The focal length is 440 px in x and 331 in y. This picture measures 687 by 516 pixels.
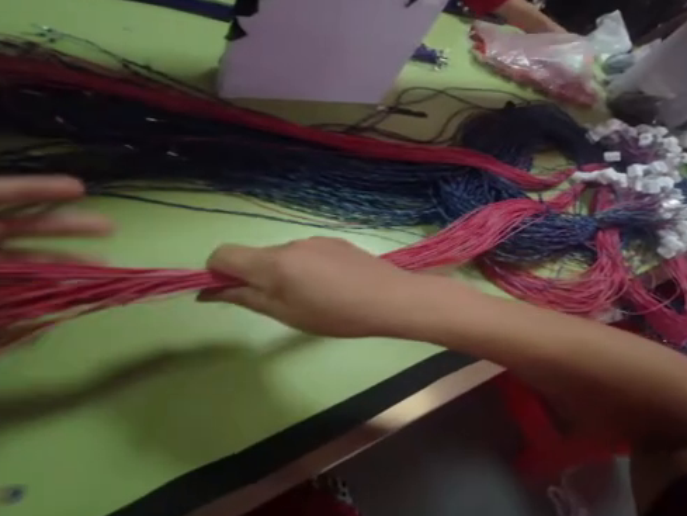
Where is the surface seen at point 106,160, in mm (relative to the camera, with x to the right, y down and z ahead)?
(-202, -114, 408)

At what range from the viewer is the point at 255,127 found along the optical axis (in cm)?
47.5

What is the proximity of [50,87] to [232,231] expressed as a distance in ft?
0.79

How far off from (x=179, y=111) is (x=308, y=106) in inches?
6.72

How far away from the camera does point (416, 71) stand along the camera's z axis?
0.73 metres

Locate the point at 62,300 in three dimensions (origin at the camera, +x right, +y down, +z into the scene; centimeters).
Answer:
(-12.8, 2.4, 23.1)

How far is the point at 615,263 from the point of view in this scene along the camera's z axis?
1.783ft

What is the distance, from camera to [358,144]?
50.1 cm

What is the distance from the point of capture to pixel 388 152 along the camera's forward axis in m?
0.51

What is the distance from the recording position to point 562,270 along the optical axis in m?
0.52

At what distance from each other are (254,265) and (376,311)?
2.81 inches

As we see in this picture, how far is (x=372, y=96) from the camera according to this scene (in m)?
0.58

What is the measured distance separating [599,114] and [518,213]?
2.483ft

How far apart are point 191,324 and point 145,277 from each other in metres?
0.13

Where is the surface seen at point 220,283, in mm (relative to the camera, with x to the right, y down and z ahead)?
(-64, 17, 255)

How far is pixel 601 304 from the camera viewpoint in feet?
1.62

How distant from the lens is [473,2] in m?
1.01
